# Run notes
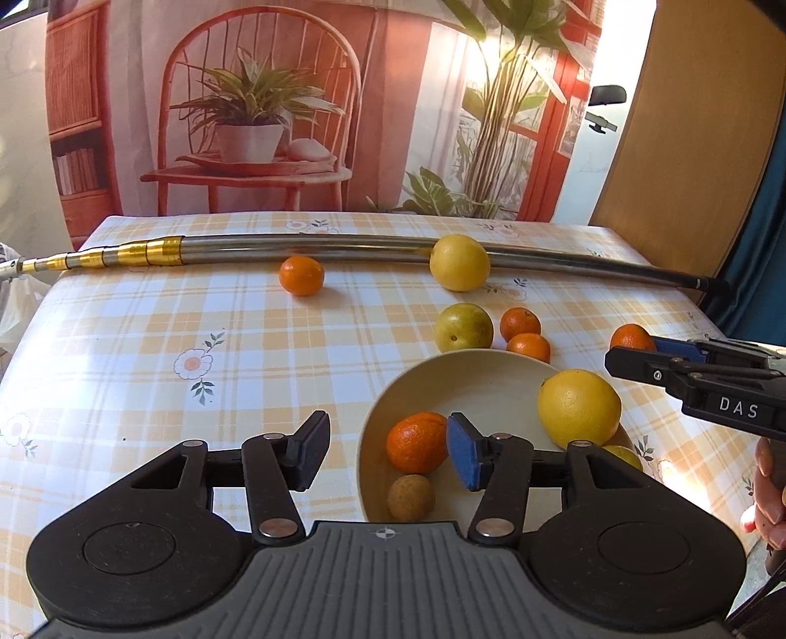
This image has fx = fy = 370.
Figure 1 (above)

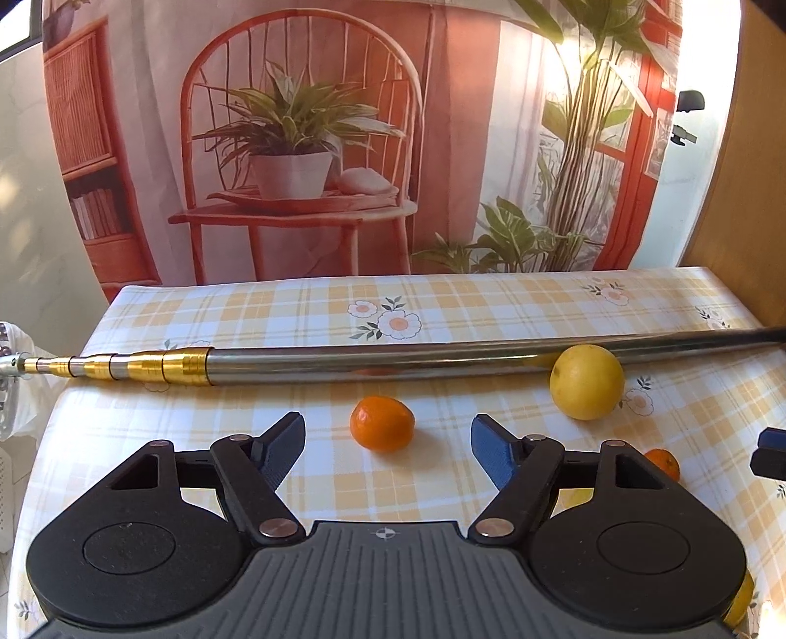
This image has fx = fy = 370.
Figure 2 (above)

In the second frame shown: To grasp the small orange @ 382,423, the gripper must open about 1.6 inches.
